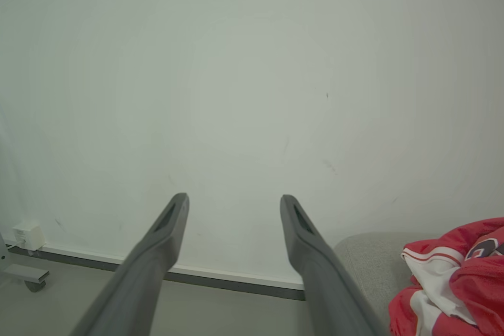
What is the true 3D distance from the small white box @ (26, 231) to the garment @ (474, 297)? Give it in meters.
1.164 m
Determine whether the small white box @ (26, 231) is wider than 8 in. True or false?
false
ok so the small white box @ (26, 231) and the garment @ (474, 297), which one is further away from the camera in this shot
the small white box
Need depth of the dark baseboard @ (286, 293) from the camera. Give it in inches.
28.0 in
